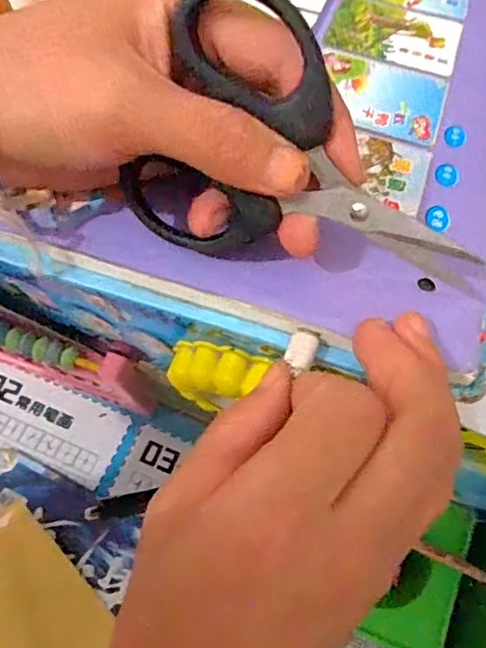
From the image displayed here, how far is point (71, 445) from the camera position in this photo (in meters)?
0.424

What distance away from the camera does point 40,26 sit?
158mm

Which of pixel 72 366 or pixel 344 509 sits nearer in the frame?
pixel 344 509

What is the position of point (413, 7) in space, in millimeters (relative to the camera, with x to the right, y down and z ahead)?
(95, -175, 299)

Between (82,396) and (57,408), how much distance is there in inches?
0.81

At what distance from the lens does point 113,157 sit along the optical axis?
168 mm

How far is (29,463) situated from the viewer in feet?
1.367

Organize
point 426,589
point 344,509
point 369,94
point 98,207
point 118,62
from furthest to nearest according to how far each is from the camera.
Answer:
point 426,589 > point 369,94 > point 98,207 > point 118,62 > point 344,509

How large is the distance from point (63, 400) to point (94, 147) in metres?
0.314

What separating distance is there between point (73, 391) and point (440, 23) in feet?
1.179

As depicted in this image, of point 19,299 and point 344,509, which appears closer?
point 344,509

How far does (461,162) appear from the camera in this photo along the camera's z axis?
0.233m

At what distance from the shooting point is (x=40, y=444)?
0.425m

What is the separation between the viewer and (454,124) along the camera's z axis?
246 mm

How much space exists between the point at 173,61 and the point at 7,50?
4.6cm

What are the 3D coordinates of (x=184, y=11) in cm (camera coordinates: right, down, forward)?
(-1.7, -9.1, 16.1)

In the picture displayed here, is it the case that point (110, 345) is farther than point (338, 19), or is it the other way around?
point (110, 345)

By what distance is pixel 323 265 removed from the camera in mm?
200

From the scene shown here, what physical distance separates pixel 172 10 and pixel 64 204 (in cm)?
8.3

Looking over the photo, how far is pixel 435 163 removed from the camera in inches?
9.08

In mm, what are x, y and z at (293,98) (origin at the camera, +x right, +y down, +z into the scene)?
(15, -67, 161)

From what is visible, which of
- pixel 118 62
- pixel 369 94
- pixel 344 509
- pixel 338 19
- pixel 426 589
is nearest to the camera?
pixel 344 509
